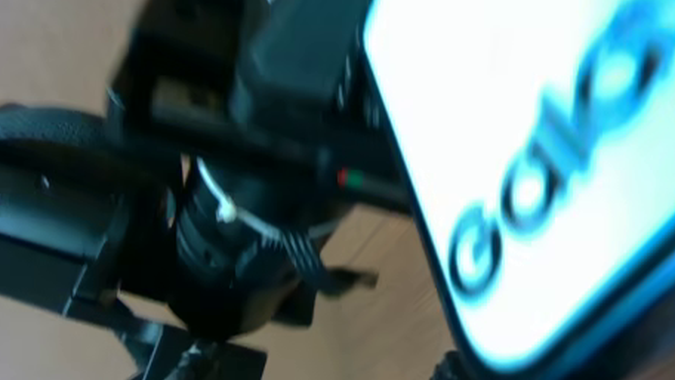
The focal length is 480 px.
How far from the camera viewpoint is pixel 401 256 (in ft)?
2.324

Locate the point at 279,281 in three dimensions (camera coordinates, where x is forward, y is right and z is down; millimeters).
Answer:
(173, -21, 33)

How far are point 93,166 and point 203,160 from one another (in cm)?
8.2

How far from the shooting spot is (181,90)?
0.377 ft

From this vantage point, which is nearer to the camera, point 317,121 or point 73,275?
point 317,121

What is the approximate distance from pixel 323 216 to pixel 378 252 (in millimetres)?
655

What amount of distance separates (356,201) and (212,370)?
6.3cm

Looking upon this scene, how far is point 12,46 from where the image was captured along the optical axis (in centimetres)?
42.0

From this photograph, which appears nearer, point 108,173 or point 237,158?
point 237,158

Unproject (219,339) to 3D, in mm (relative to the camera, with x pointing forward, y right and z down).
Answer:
(198, -49, 62)

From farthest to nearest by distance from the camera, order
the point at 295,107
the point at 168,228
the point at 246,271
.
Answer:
the point at 168,228 → the point at 246,271 → the point at 295,107

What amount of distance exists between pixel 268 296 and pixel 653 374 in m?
0.313

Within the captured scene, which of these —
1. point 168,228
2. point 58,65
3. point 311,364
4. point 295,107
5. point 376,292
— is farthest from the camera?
point 311,364

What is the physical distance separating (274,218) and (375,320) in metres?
0.688

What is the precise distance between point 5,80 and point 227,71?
0.446 meters

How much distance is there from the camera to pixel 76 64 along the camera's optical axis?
444 mm

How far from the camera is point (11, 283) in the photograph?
0.164 m

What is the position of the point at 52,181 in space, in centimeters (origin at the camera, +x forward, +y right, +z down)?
(16.9, -10.0, -0.3)

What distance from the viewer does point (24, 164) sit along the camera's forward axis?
0.169m

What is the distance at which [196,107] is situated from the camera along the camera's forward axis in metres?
0.113

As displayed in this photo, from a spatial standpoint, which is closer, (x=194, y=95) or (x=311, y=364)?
(x=194, y=95)

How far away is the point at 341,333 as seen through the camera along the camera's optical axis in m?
0.933

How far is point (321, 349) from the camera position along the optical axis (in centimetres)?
90.2
